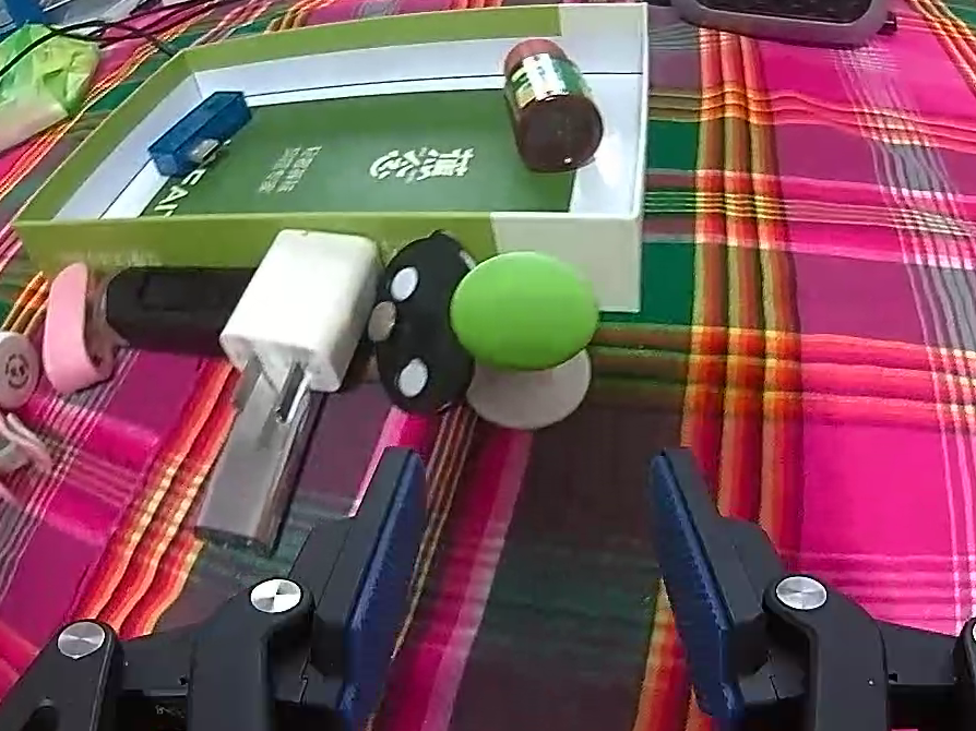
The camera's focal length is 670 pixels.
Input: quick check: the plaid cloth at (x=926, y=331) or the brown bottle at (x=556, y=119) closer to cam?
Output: plaid cloth
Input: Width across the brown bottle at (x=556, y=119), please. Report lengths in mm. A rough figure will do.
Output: 28
